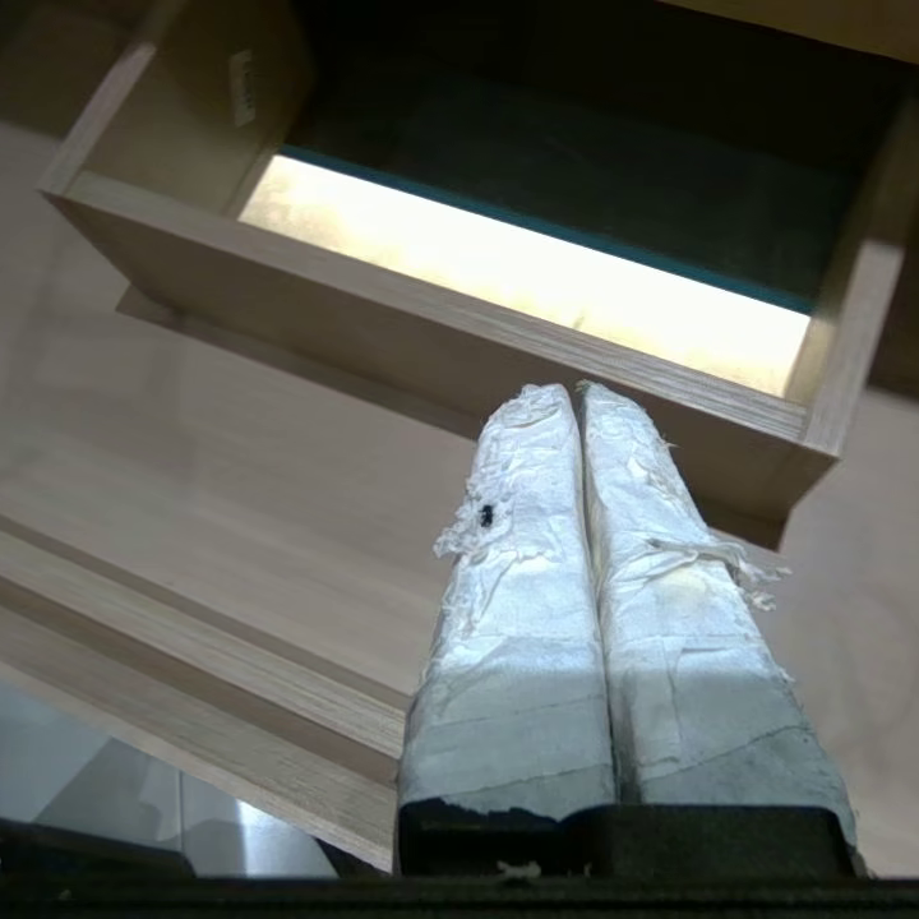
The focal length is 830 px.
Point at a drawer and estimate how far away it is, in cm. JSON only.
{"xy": [638, 240], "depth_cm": 55.3}
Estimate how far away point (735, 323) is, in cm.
52.3
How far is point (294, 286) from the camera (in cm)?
40.8
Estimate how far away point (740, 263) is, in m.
0.541
